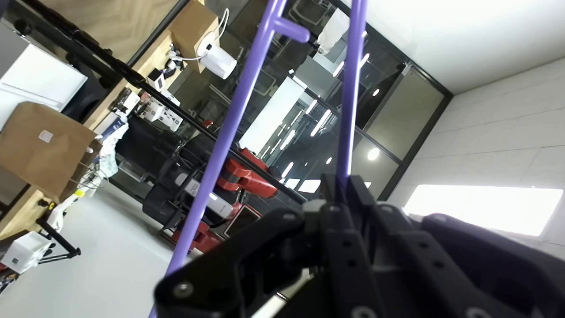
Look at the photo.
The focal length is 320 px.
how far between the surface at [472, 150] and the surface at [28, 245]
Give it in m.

2.88m

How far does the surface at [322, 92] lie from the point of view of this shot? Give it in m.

3.91m

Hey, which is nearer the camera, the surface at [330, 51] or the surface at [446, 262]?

the surface at [446, 262]

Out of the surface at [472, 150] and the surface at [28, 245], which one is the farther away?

the surface at [472, 150]

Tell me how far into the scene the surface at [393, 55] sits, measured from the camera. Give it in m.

3.47m

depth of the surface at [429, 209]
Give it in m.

2.51m

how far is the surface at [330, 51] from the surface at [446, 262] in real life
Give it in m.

4.16m

